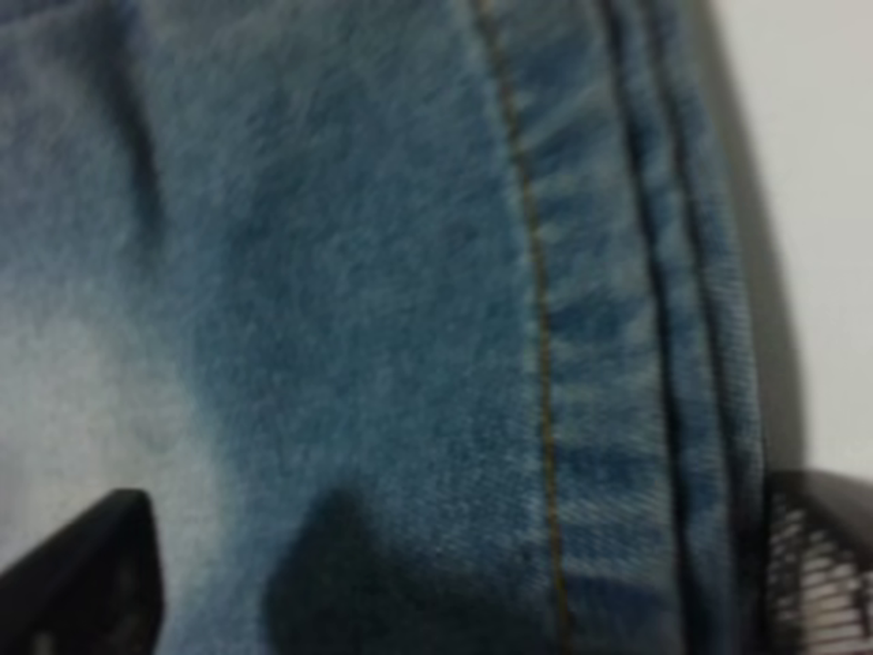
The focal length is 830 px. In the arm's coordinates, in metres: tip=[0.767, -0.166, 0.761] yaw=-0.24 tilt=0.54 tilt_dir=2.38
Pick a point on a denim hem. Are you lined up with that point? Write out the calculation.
Denim hem: at (614, 314)
Spot straight below the gripper: (456, 534)
Offset right in the picture ≈ 0.020 m
Offset up in the picture ≈ 0.033 m
Picture right, in the arm's axes = (cos(yaw), sin(yaw)) = (cos(-0.24), sin(-0.24)) = (0.971, -0.238)
Picture up, in the arm's axes = (-sin(yaw), cos(yaw)) = (0.238, 0.971)
Move = offset right × picture right + offset up × picture up = 0.020 × (0.971, -0.238) + 0.033 × (0.238, 0.971) = (0.027, 0.027) m
New position = tip + move = (0.767, -0.166) + (0.027, 0.027) = (0.794, -0.139) m
Length of the move = √(0.027² + 0.027²) = 0.038 m
Lined up (within 0.02 m)? 0.038 ≥ 0.02, so no
